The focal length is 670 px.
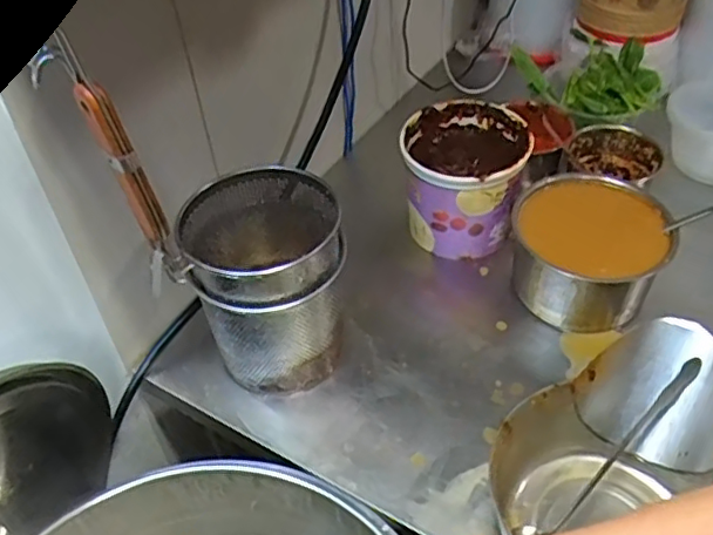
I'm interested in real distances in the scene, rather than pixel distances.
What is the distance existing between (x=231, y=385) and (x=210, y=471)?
0.13m

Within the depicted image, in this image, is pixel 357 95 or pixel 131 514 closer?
pixel 131 514

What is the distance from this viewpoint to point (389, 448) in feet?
2.23

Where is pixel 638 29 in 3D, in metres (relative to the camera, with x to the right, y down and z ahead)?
(0.472, -0.397, 1.125)

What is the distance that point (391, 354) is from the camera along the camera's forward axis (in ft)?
2.54

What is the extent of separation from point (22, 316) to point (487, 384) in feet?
1.55

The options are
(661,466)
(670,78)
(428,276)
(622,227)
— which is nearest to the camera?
(661,466)

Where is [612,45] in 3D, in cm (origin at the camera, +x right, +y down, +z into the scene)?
(41.6, -36.1, 109.1)

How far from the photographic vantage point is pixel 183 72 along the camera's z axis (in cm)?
69.8

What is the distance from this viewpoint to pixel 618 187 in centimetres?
79.2

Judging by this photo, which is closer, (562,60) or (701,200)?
(701,200)

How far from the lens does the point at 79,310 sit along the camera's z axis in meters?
0.68

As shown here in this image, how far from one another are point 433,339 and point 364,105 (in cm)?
44.6

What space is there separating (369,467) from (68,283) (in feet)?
1.14

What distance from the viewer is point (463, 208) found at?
2.641ft

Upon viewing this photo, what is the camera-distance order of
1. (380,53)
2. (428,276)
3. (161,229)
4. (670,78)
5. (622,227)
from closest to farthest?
(161,229) < (622,227) < (428,276) < (380,53) < (670,78)

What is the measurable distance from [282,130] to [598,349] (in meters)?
0.47

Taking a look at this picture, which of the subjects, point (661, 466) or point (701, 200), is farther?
point (701, 200)

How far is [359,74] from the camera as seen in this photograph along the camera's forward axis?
1.03 metres

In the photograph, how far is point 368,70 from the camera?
3.437 feet

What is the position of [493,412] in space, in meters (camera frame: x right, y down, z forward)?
(0.143, 0.152, 0.706)

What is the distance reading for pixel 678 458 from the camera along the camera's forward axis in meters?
0.62

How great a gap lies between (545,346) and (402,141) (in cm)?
30.4
